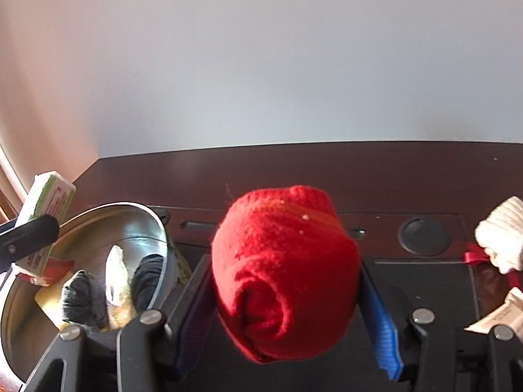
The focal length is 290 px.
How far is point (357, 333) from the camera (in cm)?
21.3
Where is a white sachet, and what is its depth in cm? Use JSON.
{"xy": [512, 318], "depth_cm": 16.1}
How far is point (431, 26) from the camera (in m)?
0.333
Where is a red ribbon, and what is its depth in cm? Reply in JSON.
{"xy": [475, 254], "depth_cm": 23.9}
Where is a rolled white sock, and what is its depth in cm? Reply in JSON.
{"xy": [515, 240], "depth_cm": 19.0}
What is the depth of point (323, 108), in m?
0.455
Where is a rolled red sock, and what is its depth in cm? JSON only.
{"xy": [284, 276], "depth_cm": 7.9}
